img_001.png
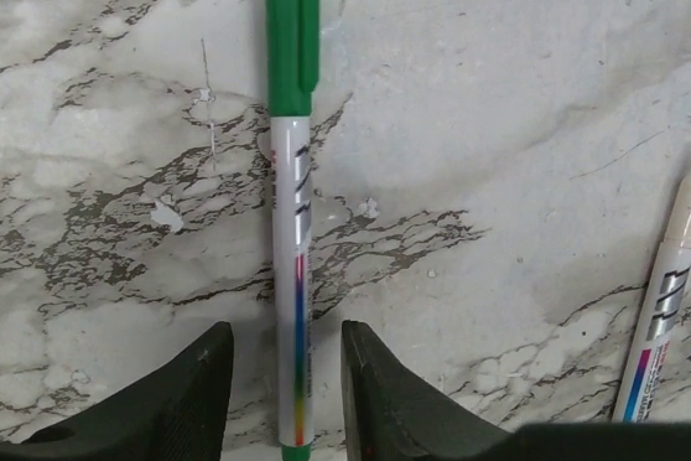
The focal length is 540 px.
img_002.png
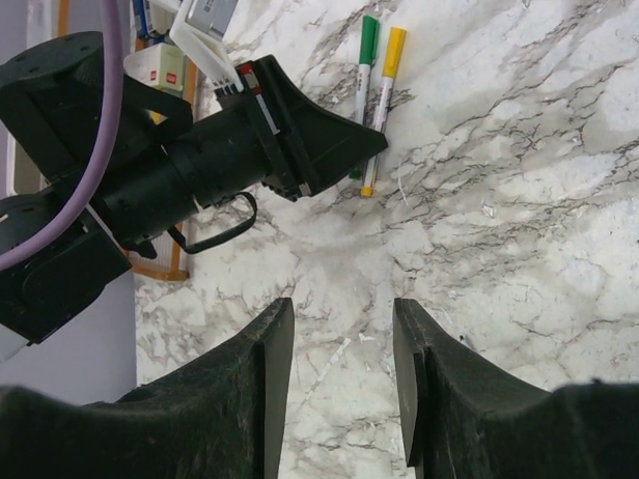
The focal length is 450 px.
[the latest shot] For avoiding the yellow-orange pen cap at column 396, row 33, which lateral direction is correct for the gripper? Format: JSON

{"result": "left"}

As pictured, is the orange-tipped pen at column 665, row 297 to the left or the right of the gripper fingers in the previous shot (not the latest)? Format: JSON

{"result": "right"}

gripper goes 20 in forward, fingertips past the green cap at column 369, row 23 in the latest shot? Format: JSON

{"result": true}

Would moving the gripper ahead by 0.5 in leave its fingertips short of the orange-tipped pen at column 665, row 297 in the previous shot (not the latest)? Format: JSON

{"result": true}

